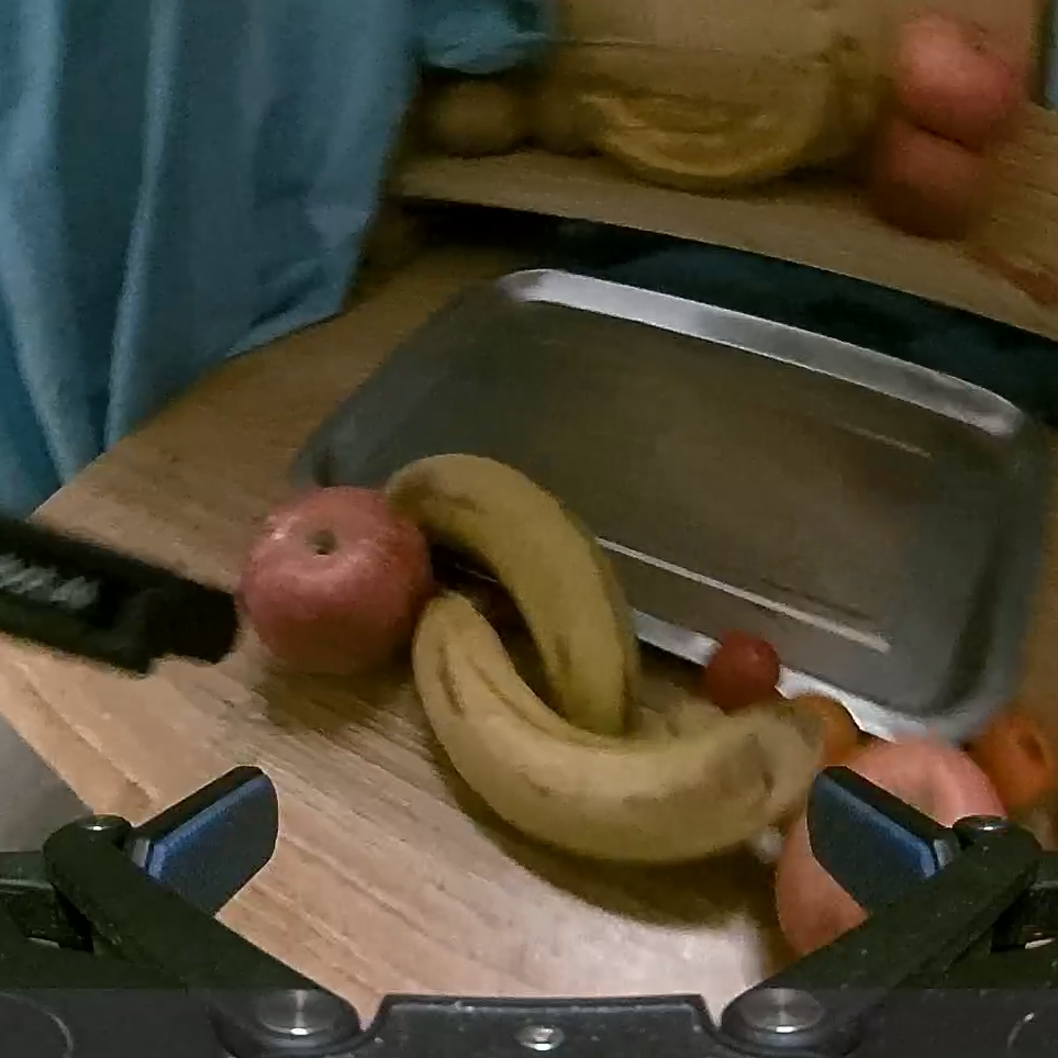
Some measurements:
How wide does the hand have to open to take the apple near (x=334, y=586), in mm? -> My estimate is 69 millimeters.
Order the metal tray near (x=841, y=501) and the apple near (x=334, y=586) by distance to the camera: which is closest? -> The nearer one is the apple.
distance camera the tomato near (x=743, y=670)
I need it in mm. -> The camera is 269 millimeters from the tomato near (x=743, y=670).
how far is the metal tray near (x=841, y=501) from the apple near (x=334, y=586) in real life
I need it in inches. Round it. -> Roughly 8 inches in a straight line.
